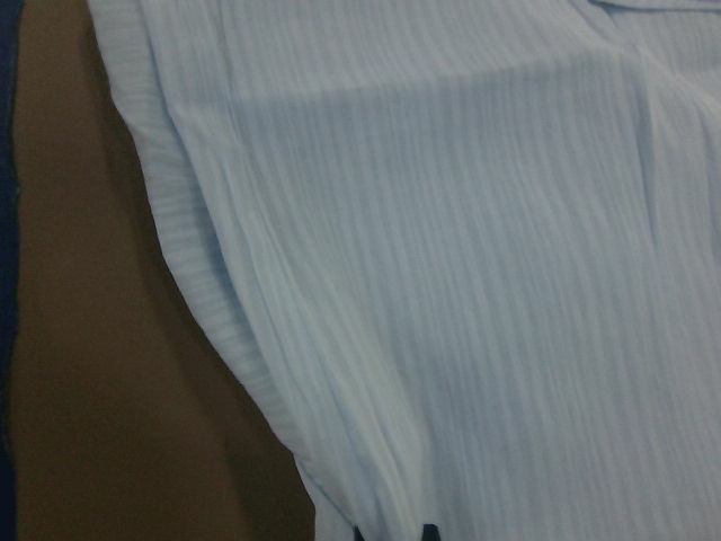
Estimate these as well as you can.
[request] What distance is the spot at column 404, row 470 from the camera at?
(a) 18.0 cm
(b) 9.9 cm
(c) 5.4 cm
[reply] (a) 18.0 cm
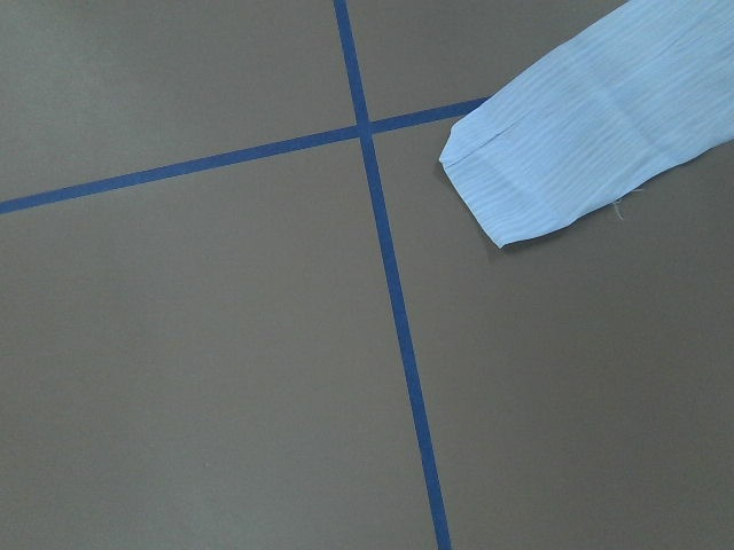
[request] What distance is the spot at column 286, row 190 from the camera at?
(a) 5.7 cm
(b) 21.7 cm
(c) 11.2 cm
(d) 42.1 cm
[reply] (d) 42.1 cm
